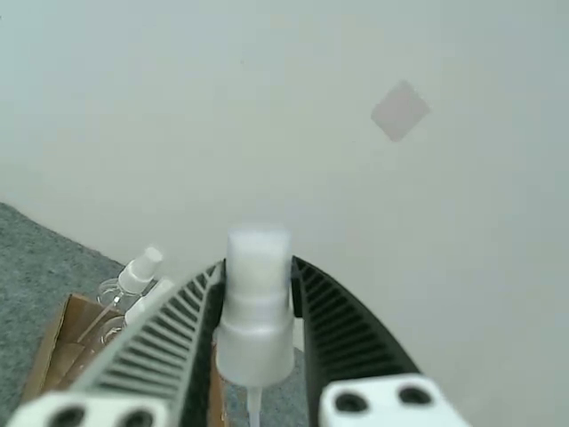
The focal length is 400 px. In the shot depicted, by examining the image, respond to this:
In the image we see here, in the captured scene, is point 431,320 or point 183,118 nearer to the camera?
point 183,118

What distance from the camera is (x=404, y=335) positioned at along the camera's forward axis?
71.4 centimetres

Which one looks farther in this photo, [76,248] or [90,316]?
[76,248]

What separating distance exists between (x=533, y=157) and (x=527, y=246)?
161 mm

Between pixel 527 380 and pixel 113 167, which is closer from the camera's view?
pixel 113 167

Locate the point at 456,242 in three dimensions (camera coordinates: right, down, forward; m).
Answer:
(0.278, 0.042, 0.644)

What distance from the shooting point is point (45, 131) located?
469 mm

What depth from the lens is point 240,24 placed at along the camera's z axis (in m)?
0.461

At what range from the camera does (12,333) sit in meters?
0.362

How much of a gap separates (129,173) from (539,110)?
1.877 ft

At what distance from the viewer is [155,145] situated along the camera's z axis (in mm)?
493

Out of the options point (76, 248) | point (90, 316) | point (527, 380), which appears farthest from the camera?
point (527, 380)

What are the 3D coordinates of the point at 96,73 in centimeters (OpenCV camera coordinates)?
(-21.1, -16.1, 45.5)

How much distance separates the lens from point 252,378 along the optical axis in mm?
134

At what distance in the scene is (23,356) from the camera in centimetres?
35.0

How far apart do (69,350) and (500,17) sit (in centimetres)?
62.8

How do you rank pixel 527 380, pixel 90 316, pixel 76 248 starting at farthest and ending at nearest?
1. pixel 527 380
2. pixel 76 248
3. pixel 90 316

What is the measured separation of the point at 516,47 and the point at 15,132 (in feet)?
2.090

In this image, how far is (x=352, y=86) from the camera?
51.9 centimetres

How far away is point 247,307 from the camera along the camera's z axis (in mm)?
127

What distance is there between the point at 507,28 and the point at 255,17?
328 millimetres

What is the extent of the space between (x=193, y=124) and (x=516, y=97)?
446 mm

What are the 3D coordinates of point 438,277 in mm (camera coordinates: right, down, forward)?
(257, 101, 663)
